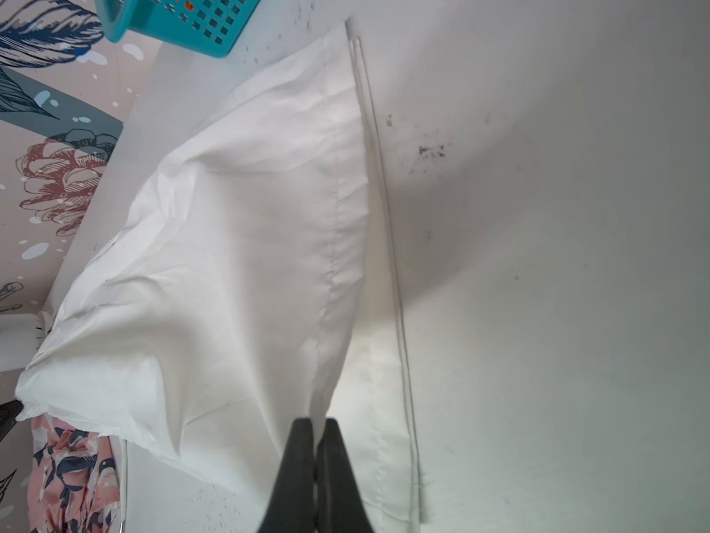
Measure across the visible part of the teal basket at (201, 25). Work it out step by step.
True size ≈ 12.6 cm
Edge pixels: (103, 28), (242, 28)
Apparent size = 242 − 103 = 139 px
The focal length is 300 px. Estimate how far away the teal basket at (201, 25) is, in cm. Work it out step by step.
Depth = focal length × true size / apparent size = 300 × 12.6 / 139 = 27.2 cm
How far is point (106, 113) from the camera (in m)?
0.509
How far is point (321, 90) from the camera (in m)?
0.226
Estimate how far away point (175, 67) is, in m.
0.395
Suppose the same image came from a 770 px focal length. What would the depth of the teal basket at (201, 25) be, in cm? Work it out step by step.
Depth = focal length × true size / apparent size = 770 × 12.6 / 139 = 69.8 cm
